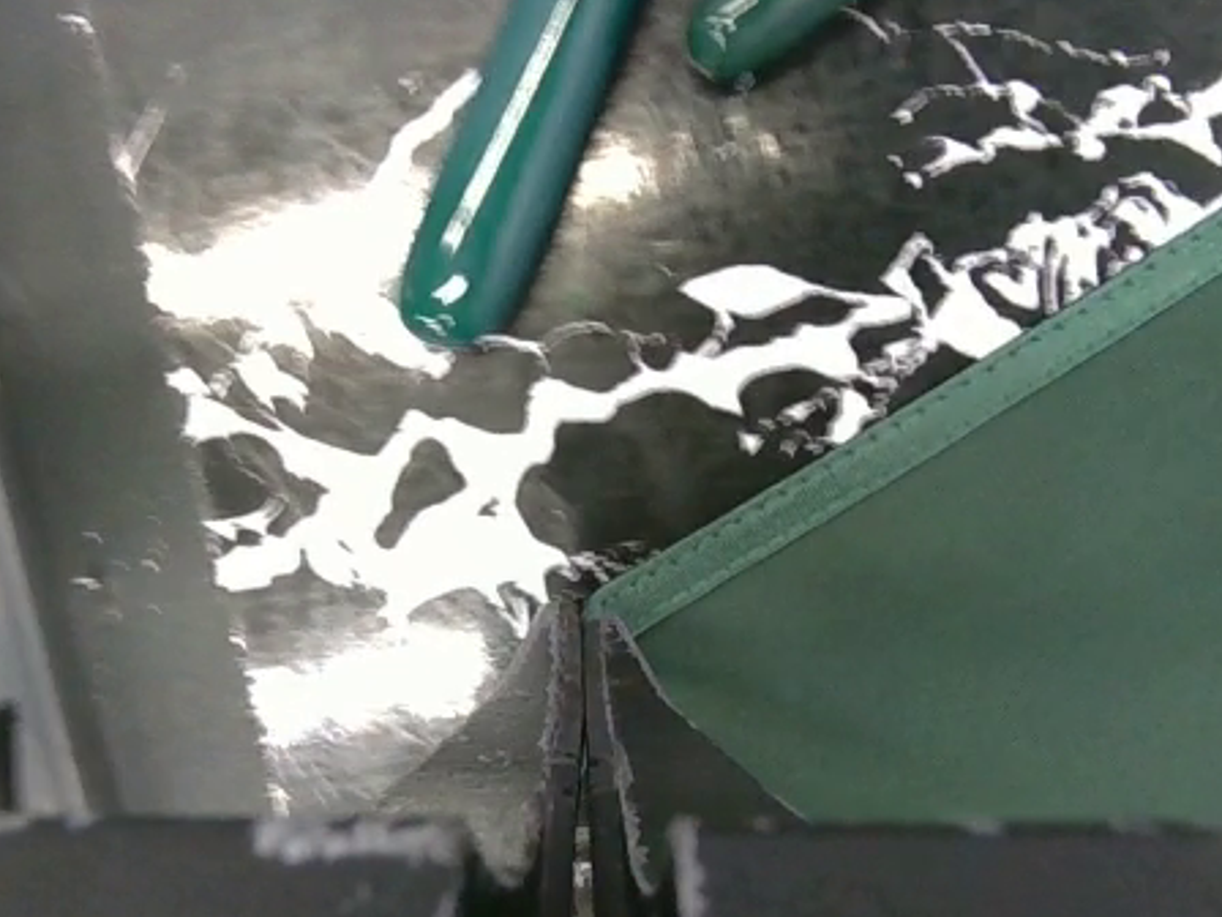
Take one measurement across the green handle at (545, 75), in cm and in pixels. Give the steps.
Real size ≈ 1.6 cm
Opposite edges: (491, 54), (603, 98)
Size in the image = sqrt((603 - 491)^2 + (98 - 54)^2) = 120 px
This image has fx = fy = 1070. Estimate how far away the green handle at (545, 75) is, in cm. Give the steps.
Depth = focal length * real size / size in the image = 1070 * 1.6 / 120 = 14.3 cm
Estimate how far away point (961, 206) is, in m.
0.146
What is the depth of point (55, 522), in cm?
15.9
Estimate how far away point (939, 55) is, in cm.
14.4
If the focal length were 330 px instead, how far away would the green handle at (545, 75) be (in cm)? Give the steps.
Depth = focal length * real size / size in the image = 330 * 1.6 / 120 = 4.4 cm
